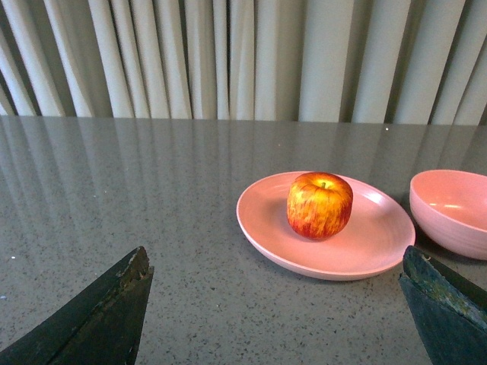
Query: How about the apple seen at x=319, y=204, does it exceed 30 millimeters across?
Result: yes
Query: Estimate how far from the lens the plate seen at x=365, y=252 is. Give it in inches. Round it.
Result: 13 inches
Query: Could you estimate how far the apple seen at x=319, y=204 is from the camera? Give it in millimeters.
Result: 299 millimeters
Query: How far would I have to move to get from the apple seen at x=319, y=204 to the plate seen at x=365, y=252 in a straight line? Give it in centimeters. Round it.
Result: 8 centimeters
